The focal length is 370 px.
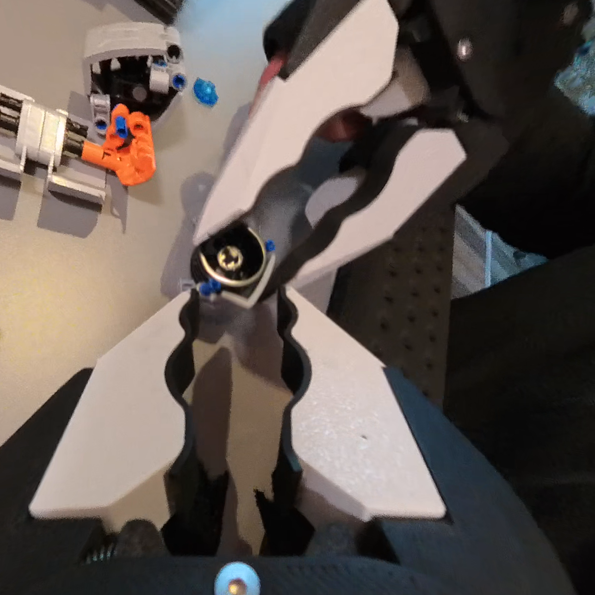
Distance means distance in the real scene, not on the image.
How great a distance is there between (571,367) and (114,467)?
264 mm

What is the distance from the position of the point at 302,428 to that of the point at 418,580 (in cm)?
3.2

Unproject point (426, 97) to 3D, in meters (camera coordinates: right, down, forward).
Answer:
(0.049, -0.078, 0.169)

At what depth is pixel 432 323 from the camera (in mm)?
272

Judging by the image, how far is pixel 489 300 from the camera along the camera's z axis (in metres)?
0.321

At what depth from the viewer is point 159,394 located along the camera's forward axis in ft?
0.260

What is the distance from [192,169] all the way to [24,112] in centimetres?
8.3

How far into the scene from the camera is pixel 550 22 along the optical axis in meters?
0.158

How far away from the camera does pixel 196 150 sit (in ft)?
0.693

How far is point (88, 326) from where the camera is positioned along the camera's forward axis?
0.456 feet

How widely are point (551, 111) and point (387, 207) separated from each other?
0.796ft

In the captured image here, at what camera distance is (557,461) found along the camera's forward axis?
21.1 cm

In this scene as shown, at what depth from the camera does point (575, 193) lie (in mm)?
359

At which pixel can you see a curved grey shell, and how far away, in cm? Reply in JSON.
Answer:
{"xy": [132, 49], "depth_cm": 14.7}

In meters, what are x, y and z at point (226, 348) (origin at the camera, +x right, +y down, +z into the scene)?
(-0.038, 0.027, 0.179)
